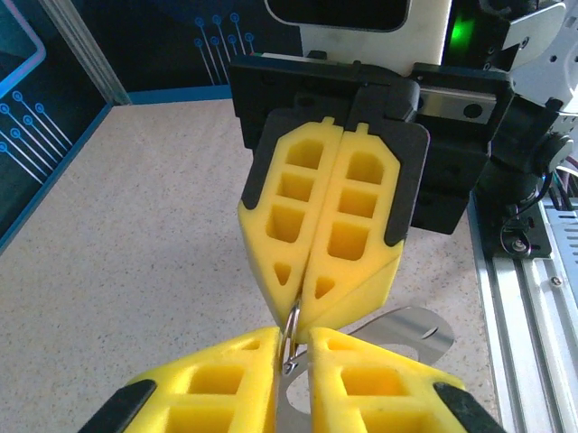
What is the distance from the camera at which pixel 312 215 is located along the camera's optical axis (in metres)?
0.102

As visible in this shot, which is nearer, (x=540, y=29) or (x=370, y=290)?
(x=370, y=290)

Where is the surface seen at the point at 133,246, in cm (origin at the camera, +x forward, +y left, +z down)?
(52.3, 23.2, 4.6)

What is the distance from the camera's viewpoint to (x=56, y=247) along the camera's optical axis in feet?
1.813

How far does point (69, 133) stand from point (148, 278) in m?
0.454

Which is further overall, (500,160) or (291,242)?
(500,160)

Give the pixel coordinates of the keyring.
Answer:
(291, 336)

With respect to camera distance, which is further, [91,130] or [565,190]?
[91,130]

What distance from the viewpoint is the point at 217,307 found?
1.431ft

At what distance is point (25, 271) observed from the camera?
1.750ft

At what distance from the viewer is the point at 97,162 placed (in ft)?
2.205

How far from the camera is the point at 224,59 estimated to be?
72.9cm

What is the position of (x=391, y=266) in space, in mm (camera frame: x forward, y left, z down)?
(97, -28, 14)

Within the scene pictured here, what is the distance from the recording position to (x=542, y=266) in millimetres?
391

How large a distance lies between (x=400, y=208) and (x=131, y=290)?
0.461 metres

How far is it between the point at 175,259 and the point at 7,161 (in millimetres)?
395

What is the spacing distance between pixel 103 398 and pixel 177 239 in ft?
0.709

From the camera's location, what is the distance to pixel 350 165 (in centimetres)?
10.8
